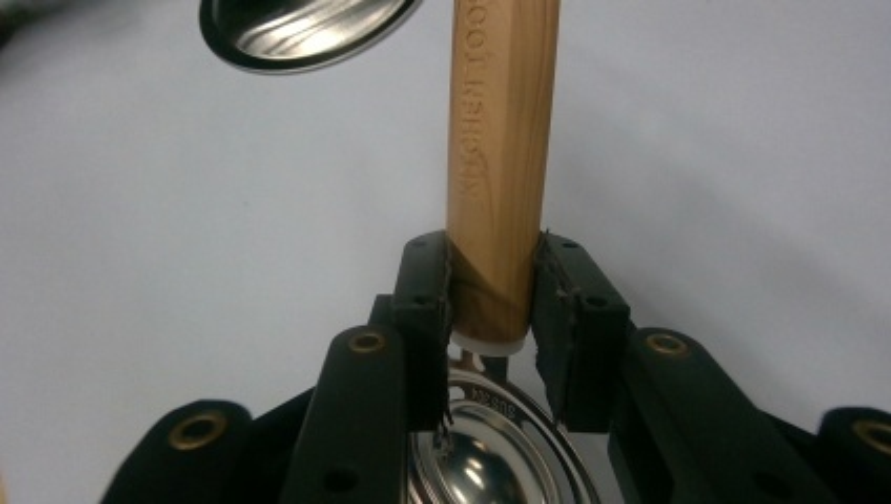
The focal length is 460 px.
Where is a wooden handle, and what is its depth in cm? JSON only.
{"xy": [505, 28], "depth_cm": 8.0}
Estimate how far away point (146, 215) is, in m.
0.220
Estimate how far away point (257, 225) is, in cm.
20.6
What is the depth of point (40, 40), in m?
0.296
